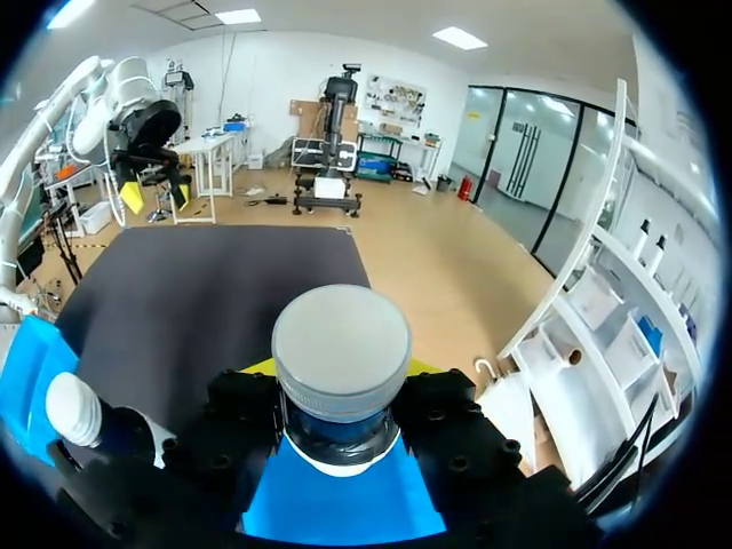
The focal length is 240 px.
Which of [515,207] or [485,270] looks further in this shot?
[515,207]

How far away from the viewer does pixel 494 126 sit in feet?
9.76

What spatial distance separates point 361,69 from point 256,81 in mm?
1687

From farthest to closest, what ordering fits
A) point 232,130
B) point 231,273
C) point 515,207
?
point 515,207
point 232,130
point 231,273

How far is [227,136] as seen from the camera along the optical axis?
1.94 meters

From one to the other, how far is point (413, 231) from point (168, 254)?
2293 mm

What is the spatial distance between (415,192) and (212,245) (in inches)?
136.46

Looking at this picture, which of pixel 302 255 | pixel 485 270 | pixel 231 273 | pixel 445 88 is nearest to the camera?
pixel 231 273

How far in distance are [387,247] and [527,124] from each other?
9.656ft

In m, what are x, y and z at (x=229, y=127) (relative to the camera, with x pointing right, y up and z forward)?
(-1.486, 1.695, 2.285)

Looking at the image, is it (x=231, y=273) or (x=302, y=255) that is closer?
(x=231, y=273)

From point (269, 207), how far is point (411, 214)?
5.294 feet

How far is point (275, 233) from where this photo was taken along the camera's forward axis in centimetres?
56.1

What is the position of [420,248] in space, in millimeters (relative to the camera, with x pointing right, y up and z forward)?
(630, 178, 2191)

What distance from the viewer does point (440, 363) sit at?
4.073 ft

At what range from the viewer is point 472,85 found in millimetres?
3120

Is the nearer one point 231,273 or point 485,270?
point 231,273

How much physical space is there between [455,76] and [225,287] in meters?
4.90

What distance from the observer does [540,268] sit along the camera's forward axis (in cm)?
236.3

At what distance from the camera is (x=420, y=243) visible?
226.5 cm

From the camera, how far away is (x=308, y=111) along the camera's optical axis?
305.3 cm

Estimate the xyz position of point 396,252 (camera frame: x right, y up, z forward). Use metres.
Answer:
(0.379, 0.135, 2.075)

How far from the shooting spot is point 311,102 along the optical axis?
298.7cm
